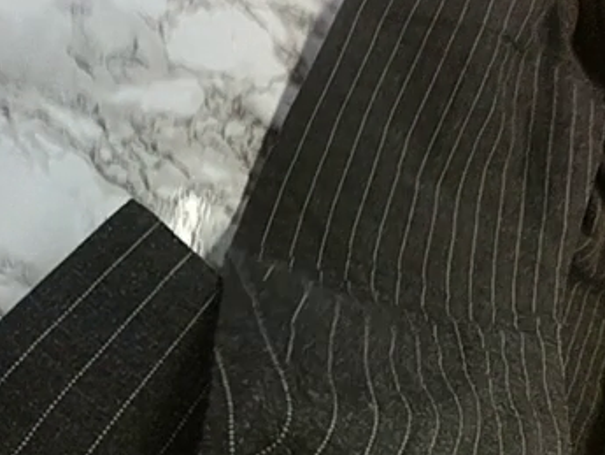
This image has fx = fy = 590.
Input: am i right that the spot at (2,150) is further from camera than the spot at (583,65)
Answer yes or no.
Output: no
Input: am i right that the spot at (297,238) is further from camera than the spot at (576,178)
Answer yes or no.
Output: no
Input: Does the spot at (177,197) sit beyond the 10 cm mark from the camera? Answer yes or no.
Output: yes
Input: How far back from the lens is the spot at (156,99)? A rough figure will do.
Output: 25 cm
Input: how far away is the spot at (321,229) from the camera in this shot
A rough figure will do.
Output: 23 cm
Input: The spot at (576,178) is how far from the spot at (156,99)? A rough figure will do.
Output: 20 cm
